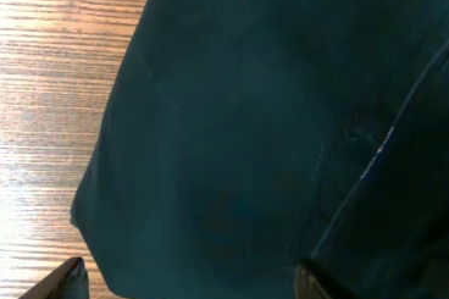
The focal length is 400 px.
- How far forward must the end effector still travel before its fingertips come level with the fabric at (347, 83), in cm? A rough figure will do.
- About 14 centimeters.
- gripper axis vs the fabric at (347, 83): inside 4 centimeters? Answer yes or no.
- No.
